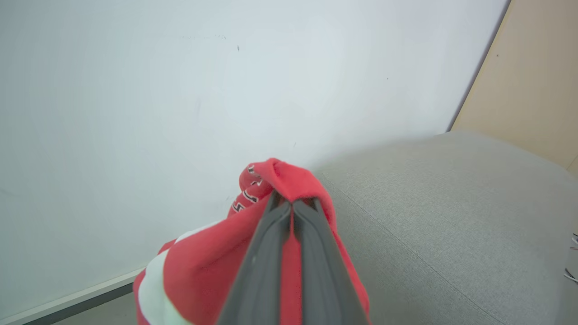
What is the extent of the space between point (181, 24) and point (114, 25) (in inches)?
3.71

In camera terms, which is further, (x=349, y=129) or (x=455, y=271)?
(x=349, y=129)

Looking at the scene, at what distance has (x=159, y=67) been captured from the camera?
0.358 metres

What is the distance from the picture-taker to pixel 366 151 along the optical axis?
691mm

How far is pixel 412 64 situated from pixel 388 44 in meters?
0.194

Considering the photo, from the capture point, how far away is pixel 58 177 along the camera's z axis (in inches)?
13.28

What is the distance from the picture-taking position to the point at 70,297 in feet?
1.421

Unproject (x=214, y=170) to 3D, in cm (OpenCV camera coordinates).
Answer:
(-17.2, 3.5, 51.5)

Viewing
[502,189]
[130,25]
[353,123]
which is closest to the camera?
[130,25]

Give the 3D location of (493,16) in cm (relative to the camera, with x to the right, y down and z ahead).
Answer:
(103.6, -70.3, 104.1)

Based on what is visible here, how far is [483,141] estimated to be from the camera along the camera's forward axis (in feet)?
2.878

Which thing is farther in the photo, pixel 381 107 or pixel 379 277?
pixel 381 107

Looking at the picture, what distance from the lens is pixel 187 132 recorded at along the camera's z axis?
43.5 centimetres

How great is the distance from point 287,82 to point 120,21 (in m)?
0.327

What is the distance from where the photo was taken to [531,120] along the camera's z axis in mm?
1004

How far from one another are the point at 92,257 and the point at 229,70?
47.3 cm

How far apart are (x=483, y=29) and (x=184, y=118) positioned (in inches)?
57.23

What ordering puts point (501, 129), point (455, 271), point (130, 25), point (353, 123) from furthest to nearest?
point (501, 129) > point (353, 123) > point (455, 271) > point (130, 25)

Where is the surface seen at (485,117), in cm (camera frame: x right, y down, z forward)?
(108.0, -21.0, 116.3)

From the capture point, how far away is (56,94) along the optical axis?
0.294 m

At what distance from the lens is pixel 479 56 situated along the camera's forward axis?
115.1cm
